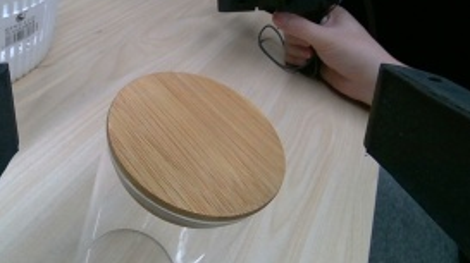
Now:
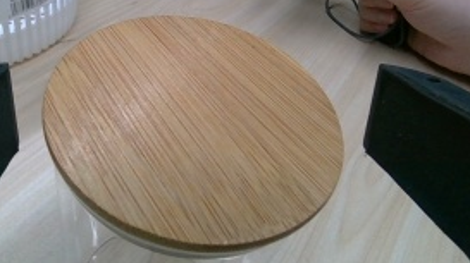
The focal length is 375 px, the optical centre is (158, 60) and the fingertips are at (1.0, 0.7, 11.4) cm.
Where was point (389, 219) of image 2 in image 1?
[305, 213]
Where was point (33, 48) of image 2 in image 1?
[17, 74]
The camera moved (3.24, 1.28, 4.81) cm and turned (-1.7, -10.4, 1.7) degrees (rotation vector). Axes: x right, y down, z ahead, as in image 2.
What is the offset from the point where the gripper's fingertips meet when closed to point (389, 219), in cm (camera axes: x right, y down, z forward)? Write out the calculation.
Same point in image 1: (305, 213)
Lens distortion: small
Without the rotation = (305, 213) rotated by (1.7, 10.4, -1.7) degrees = (393, 208)
Parallax in y = 208 - 219 = -11 px
Pixels from centre = 208 - 60 = 148 px
Depth = (focal length * move down - pixels from centre * move ahead) / parallax = (375 * 1.28 - 148 * 4.81) / (-11) = (480 - 711.88) / (-11) = -231.88 / (-11) = 21.1 cm
Right of the camera: about 13.2 cm
Down from the camera: about 9.0 cm
Offset = (right, down, depth) - fingertips = (13.2, 9.0, 21.1) - (1.0, 0.7, 11.4) = (12.2, 8.3, 9.7) cm
Would closing now pinch that exact spot? no
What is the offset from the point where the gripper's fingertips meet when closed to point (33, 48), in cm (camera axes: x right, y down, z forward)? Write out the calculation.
Same point in image 1: (17, 74)
Lens distortion: small
Without the rotation = (17, 74) rotated by (1.7, 10.4, -1.7) degrees = (91, 65)
Parallax in x = 91 - 33 = 58 px
Pixels from centre = 91 - 158 = -67 px
Depth = (focal length * move right - pixels from centre * move ahead) / parallax = (375 * 3.24 - (-67) * 4.81) / 58 = (1215 - (-322.27)) / 58 = 1537.27 / 58 = 26.5 cm
Right of the camera = (x - centre x) * depth / focal length = (33 - 158) * 26.5 / 375 = -8.8 cm
Down from the camera = (y - centre y) * depth / focal length = (48 - 60) * 26.5 / 375 = -0.8 cm
Offset = (right, down, depth) - fingertips = (-8.8, -0.8, 26.5) - (1.0, 0.7, 11.4) = (-9.8, -1.5, 15.1) cm
Would closing now pinch that exact spot? no
